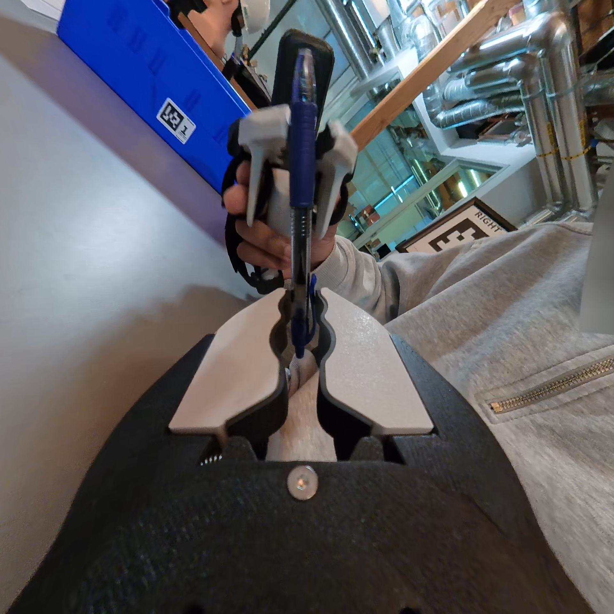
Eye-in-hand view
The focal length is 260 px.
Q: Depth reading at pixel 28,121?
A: 7.0 inches
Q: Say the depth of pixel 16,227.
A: 5.1 inches
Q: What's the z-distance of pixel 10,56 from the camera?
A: 8.0 inches
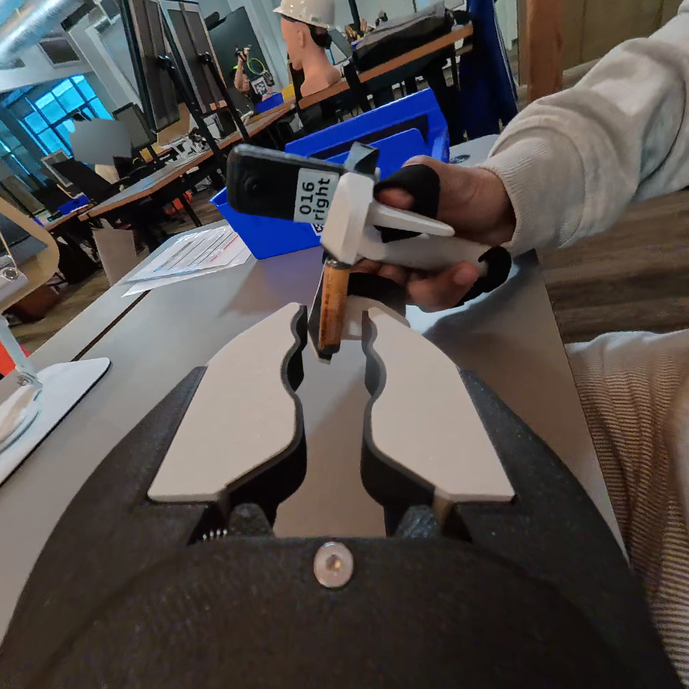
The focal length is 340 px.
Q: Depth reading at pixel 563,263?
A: 52.2 inches
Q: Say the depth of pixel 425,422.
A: 3.1 inches
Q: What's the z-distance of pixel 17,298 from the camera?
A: 13.4 inches
